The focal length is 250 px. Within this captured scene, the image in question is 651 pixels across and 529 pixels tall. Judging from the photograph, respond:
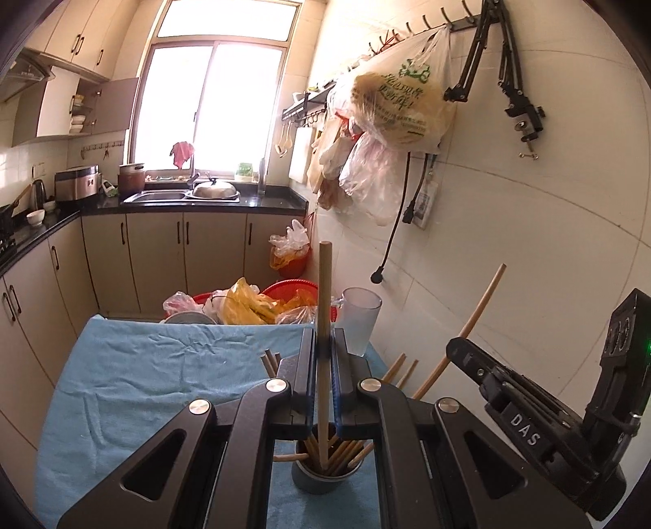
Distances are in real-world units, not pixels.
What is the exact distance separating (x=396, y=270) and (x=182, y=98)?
1.933m

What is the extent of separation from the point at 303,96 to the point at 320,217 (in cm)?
69.9

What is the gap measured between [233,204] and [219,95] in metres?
0.992

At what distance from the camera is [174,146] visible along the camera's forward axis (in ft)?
4.176

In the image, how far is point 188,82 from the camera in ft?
4.213

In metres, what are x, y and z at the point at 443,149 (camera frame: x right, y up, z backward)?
(0.282, 0.286, -0.488)

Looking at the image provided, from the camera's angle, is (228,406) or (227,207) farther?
(227,207)

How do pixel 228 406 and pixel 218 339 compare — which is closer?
pixel 228 406

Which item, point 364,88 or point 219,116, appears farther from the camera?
point 219,116

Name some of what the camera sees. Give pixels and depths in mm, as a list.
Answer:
- grey holder (326, 482): 217 mm

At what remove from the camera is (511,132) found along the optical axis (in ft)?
1.031

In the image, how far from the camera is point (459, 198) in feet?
1.523

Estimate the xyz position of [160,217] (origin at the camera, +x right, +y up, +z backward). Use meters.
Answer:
(-0.902, 0.298, -1.154)

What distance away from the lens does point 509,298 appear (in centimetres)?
35.7

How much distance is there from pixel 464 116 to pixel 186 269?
1496mm

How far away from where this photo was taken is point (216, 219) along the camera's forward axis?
1.281 meters

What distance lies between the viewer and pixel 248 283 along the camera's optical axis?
1510 mm

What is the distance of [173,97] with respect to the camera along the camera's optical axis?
1300 millimetres
